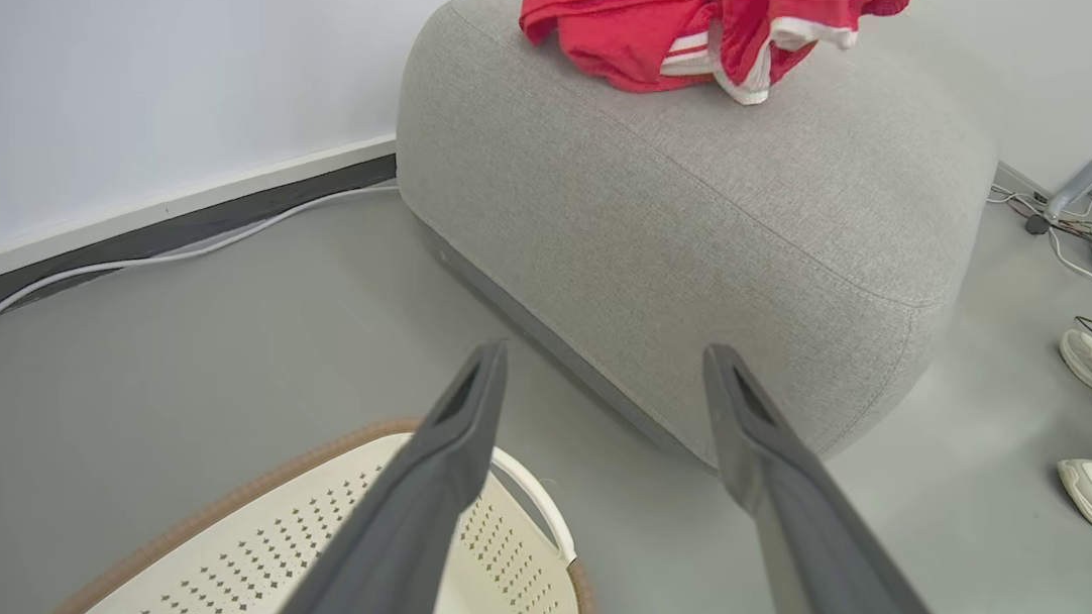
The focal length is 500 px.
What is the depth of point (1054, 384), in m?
0.797
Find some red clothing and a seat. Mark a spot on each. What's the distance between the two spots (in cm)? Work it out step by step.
Red clothing: pixel (688, 30), depth ≈ 34.2 cm
Seat: pixel (710, 227), depth ≈ 33.5 cm
Offset across the image ≈ 14.1 cm
Depth offset = 34.2 - 33.5 = 0.7 cm
Distance = √(offset across the image² + depth offset²) = √(14.1² + 0.7²) = 14.1 cm
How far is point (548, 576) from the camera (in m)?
0.329
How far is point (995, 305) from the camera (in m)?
0.891
